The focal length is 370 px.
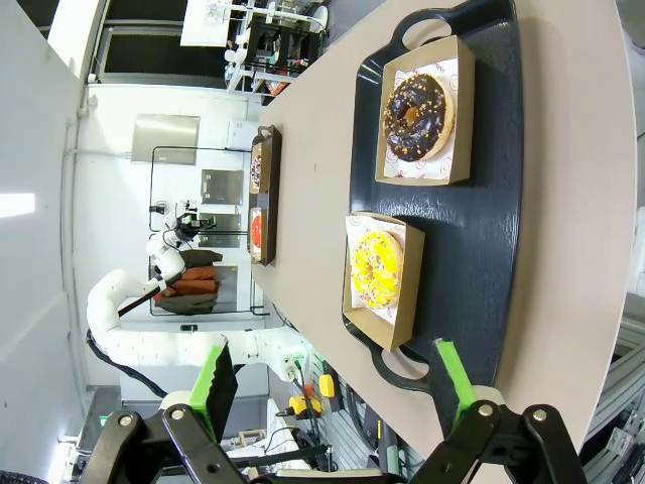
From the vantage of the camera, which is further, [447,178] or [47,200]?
[47,200]

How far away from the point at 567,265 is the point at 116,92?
5069mm

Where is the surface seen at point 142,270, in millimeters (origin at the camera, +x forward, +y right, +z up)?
(4161, -2254, -263)

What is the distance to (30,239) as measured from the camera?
2.734 meters

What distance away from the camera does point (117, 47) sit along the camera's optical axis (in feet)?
12.733

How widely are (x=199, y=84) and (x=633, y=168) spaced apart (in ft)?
16.338

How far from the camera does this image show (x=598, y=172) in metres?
0.205

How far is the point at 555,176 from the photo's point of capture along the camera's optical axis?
0.786 ft

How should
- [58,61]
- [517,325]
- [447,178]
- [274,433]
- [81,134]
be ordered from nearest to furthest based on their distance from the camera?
[517,325] < [447,178] < [274,433] < [58,61] < [81,134]

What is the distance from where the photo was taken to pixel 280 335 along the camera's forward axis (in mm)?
1148

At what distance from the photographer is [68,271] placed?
3695mm

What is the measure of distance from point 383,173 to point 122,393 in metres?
5.006

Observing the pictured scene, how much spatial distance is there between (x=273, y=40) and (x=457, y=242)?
3.545m

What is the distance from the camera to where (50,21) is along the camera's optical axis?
301.5cm

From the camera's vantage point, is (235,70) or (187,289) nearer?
(235,70)

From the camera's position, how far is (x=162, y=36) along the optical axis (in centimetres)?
407.2

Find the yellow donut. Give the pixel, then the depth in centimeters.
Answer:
(378, 264), 42.3 centimeters

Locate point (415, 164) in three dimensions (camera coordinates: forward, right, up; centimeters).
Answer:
(36.5, 9.6, 8.8)
